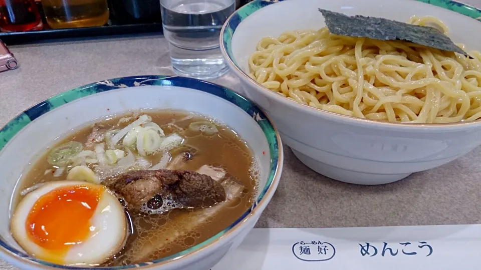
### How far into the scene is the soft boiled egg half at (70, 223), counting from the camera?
20.3 cm

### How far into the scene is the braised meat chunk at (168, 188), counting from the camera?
22.9 cm

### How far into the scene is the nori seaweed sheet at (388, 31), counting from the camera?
26.0 cm

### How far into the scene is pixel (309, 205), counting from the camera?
25.2 cm

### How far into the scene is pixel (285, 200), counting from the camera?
25.5 cm

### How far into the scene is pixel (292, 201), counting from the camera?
25.5 cm

